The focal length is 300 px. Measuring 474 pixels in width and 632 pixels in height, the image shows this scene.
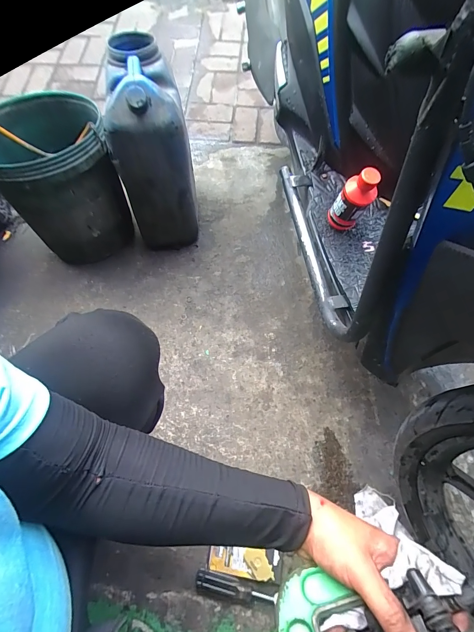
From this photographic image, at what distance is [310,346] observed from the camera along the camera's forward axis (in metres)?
0.769

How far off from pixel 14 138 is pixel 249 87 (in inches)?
42.65

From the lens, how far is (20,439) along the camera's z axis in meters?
0.231

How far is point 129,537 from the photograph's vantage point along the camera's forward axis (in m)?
0.293

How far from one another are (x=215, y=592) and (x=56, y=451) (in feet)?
1.660

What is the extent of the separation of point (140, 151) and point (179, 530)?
687 millimetres

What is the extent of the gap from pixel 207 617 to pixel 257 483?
423 mm

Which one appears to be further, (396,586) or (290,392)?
(290,392)

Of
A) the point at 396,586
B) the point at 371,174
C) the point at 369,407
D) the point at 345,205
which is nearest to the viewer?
the point at 396,586

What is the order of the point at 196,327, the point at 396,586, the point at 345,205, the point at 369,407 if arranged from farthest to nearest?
1. the point at 196,327
2. the point at 369,407
3. the point at 345,205
4. the point at 396,586

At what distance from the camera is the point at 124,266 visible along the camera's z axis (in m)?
0.914

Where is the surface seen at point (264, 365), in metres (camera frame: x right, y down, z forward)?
(0.068, 0.121, 0.748)

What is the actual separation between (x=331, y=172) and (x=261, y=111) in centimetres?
93.7

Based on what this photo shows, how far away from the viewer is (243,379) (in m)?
0.733

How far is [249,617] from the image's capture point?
0.539 meters

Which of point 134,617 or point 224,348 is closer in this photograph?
point 134,617

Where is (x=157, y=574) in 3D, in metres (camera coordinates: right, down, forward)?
(-0.151, 0.489, 0.575)

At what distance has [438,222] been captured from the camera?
29.0 cm

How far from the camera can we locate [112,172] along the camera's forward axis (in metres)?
0.750

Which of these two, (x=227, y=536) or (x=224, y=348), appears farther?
(x=224, y=348)

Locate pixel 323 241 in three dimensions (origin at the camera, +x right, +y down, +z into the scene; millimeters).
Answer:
(164, -141, 577)

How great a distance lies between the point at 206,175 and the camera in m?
1.130

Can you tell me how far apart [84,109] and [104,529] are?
89.6 centimetres
